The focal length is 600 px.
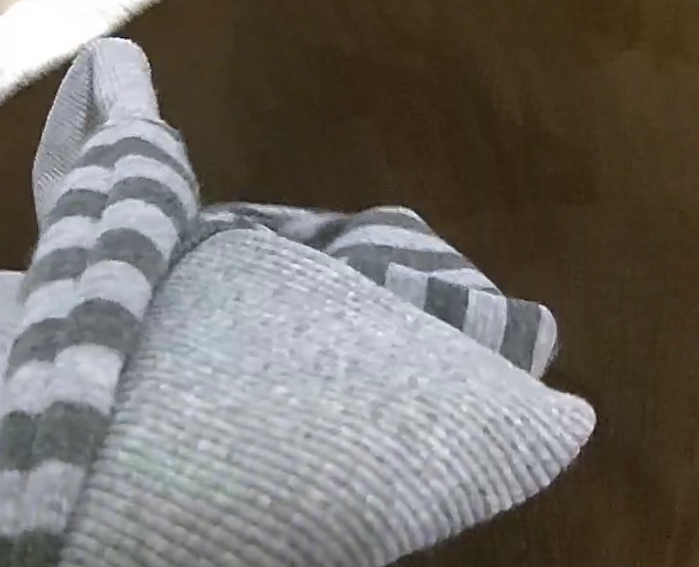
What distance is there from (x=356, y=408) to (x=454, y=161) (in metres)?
0.251

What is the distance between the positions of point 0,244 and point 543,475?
1.098ft

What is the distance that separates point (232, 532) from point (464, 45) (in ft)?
1.203

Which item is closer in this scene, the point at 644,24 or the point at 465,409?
the point at 465,409

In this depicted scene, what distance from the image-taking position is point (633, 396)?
0.222 meters

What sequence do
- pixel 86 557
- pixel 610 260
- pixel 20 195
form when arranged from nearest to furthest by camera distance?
pixel 86 557 → pixel 610 260 → pixel 20 195

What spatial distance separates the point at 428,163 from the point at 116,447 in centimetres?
26.4

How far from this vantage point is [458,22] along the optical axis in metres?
0.384

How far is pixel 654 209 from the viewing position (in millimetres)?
275

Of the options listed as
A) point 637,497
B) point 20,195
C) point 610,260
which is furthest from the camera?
point 20,195

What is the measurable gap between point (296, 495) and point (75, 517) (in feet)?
0.087

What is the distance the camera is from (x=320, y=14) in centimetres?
40.8

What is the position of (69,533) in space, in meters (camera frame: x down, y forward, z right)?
(0.030, 0.061, -0.032)

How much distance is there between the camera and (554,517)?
198mm

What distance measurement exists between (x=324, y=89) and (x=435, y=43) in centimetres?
8.5

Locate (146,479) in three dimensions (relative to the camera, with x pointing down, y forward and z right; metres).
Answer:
(0.023, 0.065, -0.023)

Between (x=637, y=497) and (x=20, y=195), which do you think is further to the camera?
(x=20, y=195)

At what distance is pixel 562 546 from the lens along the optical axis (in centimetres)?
19.1

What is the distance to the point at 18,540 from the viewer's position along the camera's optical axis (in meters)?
0.059

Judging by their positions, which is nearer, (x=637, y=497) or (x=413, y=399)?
(x=413, y=399)

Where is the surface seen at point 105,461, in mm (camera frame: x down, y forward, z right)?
(22, 66, -29)

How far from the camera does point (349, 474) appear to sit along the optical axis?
0.223 ft

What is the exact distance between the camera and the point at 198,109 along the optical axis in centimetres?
36.1
